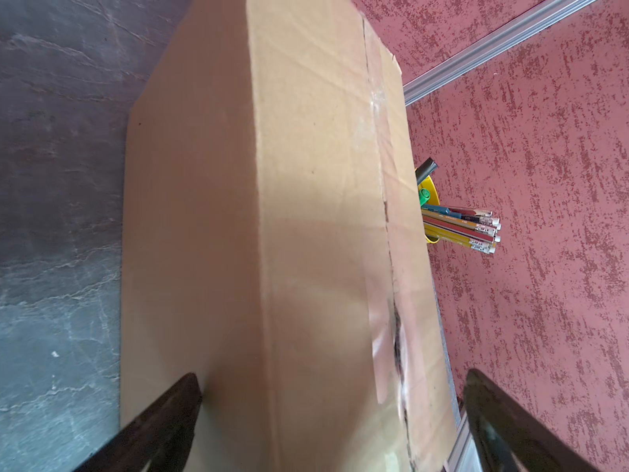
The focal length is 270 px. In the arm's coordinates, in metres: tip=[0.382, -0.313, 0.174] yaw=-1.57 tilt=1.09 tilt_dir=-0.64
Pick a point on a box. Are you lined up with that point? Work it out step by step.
Box: pixel (278, 294)
Where the gripper would land, going straight down: (162, 360)
Offset right in the image ≈ -0.026 m, ignoring height (the point only appears right of the landing spot because of the viewpoint)
Offset up in the image ≈ 0.028 m
Image right, in the arm's axes = (cos(yaw), sin(yaw)) = (cos(-1.57), sin(-1.57)) = (0.001, -1.000)
Image up, in the arm's axes = (-sin(yaw), cos(yaw)) = (1.000, 0.001)
Move = offset right · image right + offset up · image up = -0.026 · (0.001, -1.000) + 0.028 · (1.000, 0.001) = (0.028, 0.026) m
Target = tip + move = (0.382, -0.313) + (0.028, 0.026) = (0.410, -0.287) m
Length of the move = √(0.028² + 0.026²) = 0.038 m
Lined up (within 0.02 m)? 0.038 ≥ 0.02, so no
